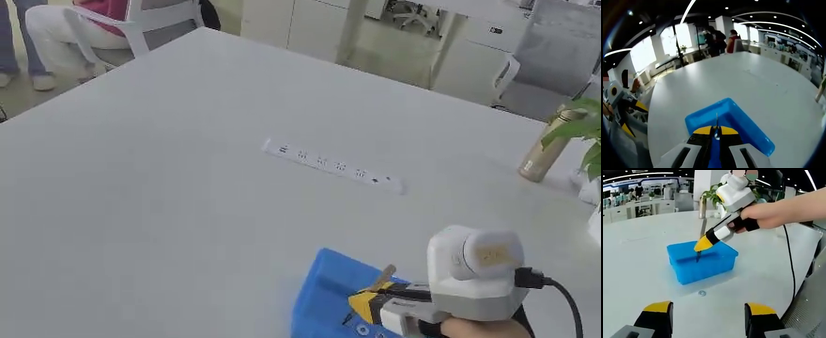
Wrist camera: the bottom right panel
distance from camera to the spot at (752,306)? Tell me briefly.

Depth: 9.8 cm.

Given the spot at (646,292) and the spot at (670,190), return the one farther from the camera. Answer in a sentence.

I'd go with the spot at (670,190).

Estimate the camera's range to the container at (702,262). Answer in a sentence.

That's 26.7 cm.

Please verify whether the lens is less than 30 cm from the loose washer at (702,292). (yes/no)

Yes.

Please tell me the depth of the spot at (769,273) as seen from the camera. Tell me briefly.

Roughly 33.6 cm.

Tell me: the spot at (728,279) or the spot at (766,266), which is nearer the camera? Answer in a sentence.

The spot at (728,279) is nearer the lens.

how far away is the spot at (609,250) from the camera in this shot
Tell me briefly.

Around 35.9 cm.

